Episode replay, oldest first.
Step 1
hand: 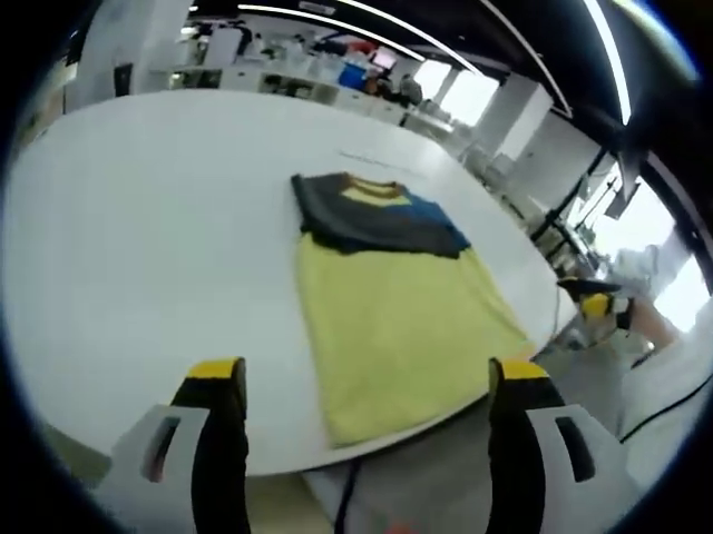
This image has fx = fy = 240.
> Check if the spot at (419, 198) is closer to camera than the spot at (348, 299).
no
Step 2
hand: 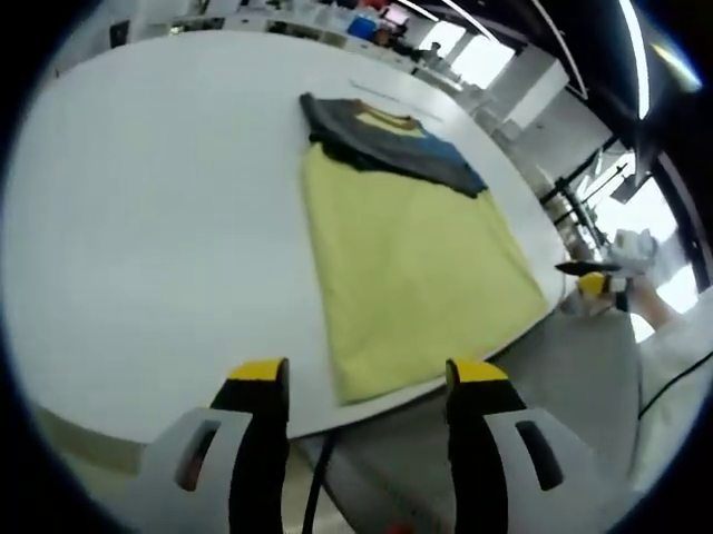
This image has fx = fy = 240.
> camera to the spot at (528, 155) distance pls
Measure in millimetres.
3877
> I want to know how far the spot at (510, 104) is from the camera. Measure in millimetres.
2892
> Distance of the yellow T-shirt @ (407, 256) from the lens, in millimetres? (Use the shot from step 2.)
216
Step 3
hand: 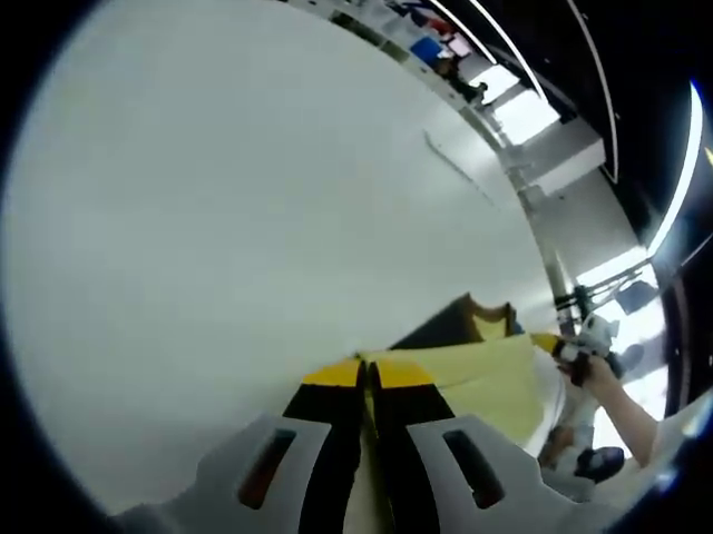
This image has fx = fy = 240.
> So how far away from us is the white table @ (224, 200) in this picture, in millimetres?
112
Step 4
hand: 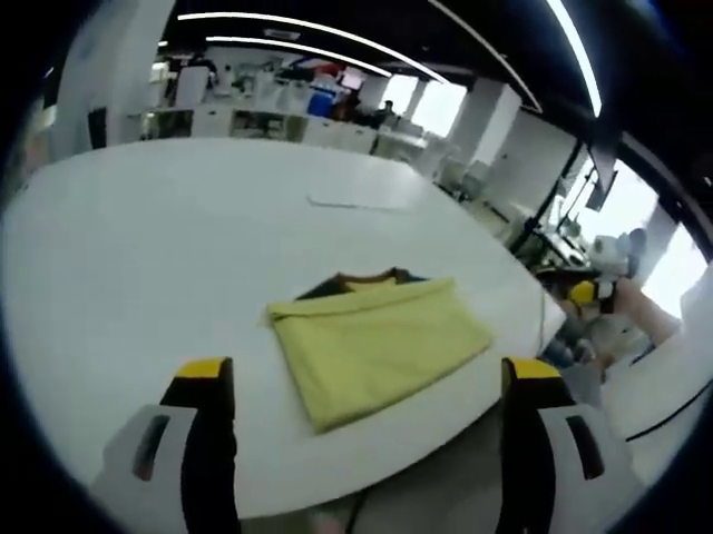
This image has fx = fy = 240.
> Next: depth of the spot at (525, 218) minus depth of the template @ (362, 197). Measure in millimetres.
1173
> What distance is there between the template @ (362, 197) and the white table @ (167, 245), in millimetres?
554
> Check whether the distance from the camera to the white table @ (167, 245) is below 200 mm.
no
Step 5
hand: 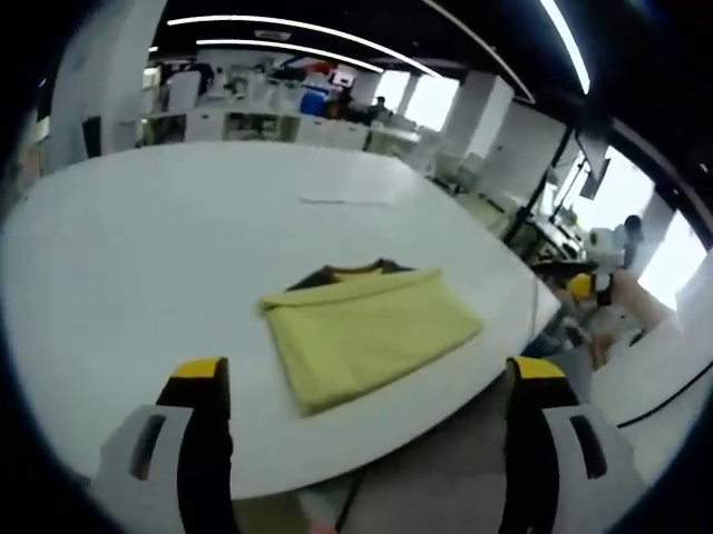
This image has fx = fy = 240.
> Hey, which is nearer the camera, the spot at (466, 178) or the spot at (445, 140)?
spot at (445, 140)
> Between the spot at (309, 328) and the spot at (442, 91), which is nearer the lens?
spot at (309, 328)
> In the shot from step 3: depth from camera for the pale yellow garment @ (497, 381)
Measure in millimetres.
184
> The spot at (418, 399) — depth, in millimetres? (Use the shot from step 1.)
208
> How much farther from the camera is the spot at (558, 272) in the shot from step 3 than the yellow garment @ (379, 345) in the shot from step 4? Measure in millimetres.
1310
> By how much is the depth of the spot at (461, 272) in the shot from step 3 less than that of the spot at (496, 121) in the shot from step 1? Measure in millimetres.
3142
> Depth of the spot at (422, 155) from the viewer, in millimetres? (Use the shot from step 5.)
2429
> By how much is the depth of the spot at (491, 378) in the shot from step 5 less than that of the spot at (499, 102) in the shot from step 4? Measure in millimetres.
2710
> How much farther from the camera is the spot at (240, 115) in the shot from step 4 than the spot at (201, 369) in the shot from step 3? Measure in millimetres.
3325
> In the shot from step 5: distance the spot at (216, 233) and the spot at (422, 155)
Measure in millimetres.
2509
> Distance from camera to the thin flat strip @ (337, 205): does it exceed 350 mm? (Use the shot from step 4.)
yes
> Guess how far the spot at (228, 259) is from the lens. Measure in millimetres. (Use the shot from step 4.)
346
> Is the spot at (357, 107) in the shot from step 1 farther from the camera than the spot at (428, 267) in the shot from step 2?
yes
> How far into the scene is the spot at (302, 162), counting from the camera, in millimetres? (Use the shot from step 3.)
160
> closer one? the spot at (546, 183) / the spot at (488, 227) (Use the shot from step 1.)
spot at (488, 227)
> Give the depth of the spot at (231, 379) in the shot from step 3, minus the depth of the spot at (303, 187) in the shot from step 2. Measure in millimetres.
-120
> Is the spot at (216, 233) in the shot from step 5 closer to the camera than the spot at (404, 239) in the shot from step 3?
no
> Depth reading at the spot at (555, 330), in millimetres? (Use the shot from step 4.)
510
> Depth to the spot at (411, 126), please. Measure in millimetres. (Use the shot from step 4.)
4312
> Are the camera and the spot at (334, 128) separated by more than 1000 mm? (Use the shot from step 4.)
yes
